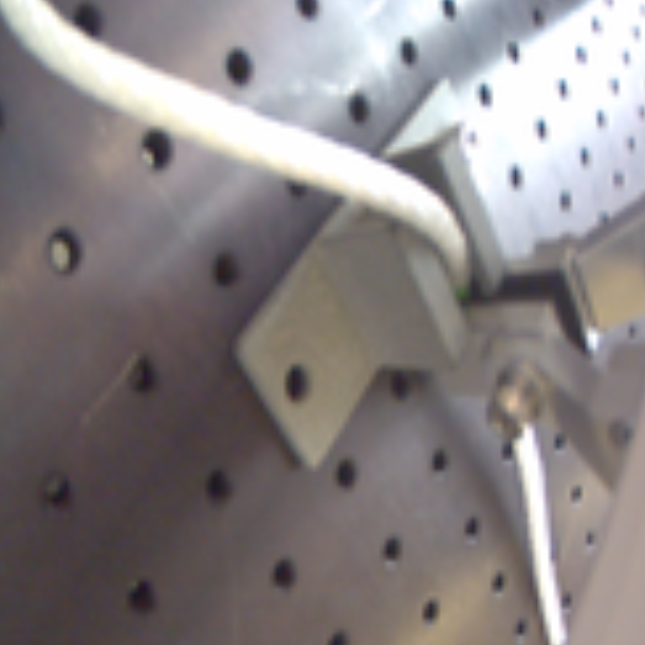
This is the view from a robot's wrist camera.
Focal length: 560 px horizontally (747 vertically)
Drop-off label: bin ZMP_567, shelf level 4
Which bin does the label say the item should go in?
bin ZMP_567

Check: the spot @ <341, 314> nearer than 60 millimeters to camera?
No

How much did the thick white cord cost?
The photo can't show what the cord cost.

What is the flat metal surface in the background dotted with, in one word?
holes

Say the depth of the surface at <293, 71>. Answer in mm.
126 millimeters

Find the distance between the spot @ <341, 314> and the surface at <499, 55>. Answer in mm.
96 millimeters

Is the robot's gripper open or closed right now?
can't tell from this view

